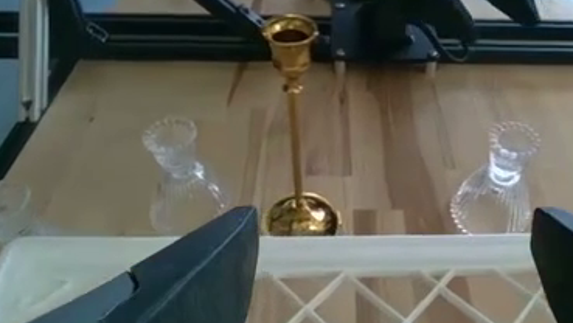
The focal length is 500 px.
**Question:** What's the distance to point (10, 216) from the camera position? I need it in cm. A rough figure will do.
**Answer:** The depth is 35cm.

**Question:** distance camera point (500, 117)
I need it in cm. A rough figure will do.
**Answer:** That's 51cm.

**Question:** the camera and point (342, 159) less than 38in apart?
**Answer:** yes

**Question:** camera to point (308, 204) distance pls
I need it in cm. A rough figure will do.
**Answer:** 44cm.

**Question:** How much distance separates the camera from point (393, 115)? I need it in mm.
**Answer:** Maybe 524mm.

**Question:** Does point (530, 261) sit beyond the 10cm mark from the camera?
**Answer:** yes

